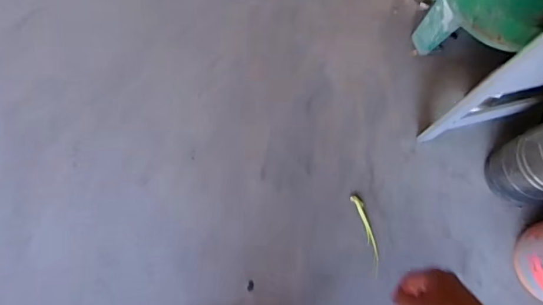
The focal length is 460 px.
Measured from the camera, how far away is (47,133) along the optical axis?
1.538 metres

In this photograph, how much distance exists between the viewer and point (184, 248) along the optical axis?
1466 mm

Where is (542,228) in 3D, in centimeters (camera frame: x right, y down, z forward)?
(82.9, 23.4, 139.6)

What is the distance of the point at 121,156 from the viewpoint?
1.517 meters

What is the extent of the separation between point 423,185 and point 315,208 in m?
0.377

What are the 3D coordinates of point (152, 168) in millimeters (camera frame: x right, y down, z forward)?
(-396, 54, 1521)

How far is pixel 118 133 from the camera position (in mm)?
1548

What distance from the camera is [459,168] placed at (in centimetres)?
155.3

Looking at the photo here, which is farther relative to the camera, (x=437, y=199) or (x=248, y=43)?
(x=248, y=43)

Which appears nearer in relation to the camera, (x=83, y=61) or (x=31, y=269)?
(x=31, y=269)

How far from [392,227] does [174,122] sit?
0.815 meters

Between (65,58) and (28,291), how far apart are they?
2.756ft

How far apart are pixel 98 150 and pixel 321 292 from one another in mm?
865

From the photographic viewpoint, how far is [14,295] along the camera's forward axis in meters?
1.389

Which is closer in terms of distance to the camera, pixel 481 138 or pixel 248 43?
pixel 481 138

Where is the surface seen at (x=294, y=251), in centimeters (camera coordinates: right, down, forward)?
(7.5, 31.7, 146.5)

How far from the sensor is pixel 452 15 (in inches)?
57.58

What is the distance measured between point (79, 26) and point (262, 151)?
90.6cm

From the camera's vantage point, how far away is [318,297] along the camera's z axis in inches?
56.25

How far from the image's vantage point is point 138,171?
1.514 meters

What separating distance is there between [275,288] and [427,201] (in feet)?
1.899
